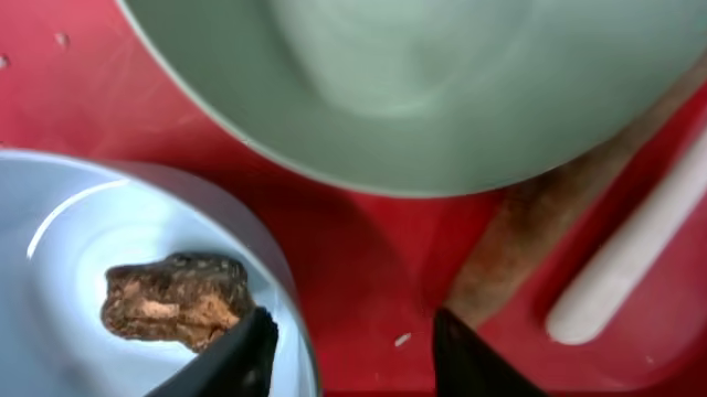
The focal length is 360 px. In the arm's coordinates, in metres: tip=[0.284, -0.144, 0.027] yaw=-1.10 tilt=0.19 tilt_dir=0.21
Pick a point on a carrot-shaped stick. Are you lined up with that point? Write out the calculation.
Carrot-shaped stick: at (519, 238)
Spot straight below the gripper: (345, 262)
Offset right in the image ≈ 0.057 m
Offset up in the image ≈ 0.015 m
Image right, in the arm's axes = (cos(yaw), sin(yaw)) = (cos(-1.10), sin(-1.10)) = (0.454, -0.891)
Image up, in the arm's axes = (-sin(yaw), cos(yaw)) = (0.891, 0.454)
Move = offset right * image right + offset up * image up = 0.057 * (0.454, -0.891) + 0.015 * (0.891, 0.454) = (0.039, -0.044) m
Goal = tip + move = (0.284, -0.144) + (0.039, -0.044) = (0.323, -0.188) m
Distance to move = sqrt(0.039^2 + (-0.044)^2) = 0.059 m
Lined up (within 0.02 m)? 0.059 >= 0.02, so no
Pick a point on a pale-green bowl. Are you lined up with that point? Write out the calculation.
Pale-green bowl: at (420, 89)
Spot straight below the gripper: (345, 262)
Offset right in the image ≈ 0.024 m
Offset up in the image ≈ 0.062 m
Image right, in the arm's axes = (cos(yaw), sin(yaw)) = (cos(-1.10), sin(-1.10)) = (0.454, -0.891)
Image up, in the arm's axes = (-sin(yaw), cos(yaw)) = (0.891, 0.454)
Move = offset right * image right + offset up * image up = 0.024 * (0.454, -0.891) + 0.062 * (0.891, 0.454) = (0.066, 0.007) m
Goal = tip + move = (0.284, -0.144) + (0.066, 0.007) = (0.350, -0.137) m
Distance to move = sqrt(0.066^2 + 0.007^2) = 0.066 m
Lined up (within 0.02 m)? 0.066 >= 0.02, so no
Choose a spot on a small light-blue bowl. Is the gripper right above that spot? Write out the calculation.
Small light-blue bowl: at (66, 254)
Spot straight below the gripper: (345, 262)
Offset right in the image ≈ -0.092 m
Offset up in the image ≈ 0.010 m
Image right, in the arm's axes = (cos(yaw), sin(yaw)) = (cos(-1.10), sin(-1.10)) = (0.454, -0.891)
Image up, in the arm's axes = (-sin(yaw), cos(yaw)) = (0.891, 0.454)
Move = offset right * image right + offset up * image up = -0.092 * (0.454, -0.891) + 0.010 * (0.891, 0.454) = (-0.033, 0.087) m
Goal = tip + move = (0.284, -0.144) + (-0.033, 0.087) = (0.251, -0.057) m
Distance to move = sqrt((-0.033)^2 + 0.087^2) = 0.093 m
Lined up (within 0.02 m)? 0.093 >= 0.02, so no
